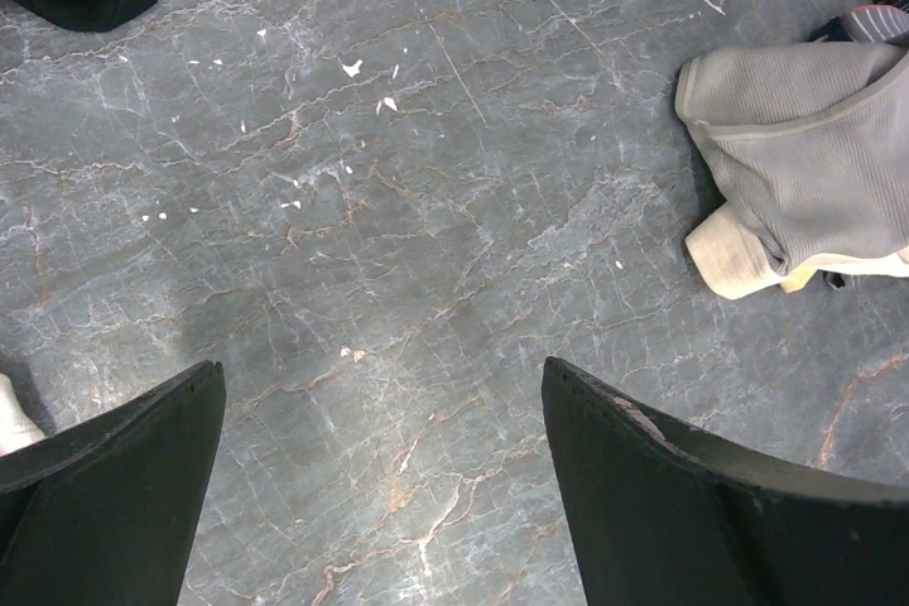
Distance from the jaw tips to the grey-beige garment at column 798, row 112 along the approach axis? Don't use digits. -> twenty centimetres
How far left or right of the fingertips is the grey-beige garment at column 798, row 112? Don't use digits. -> right twenty-four centimetres
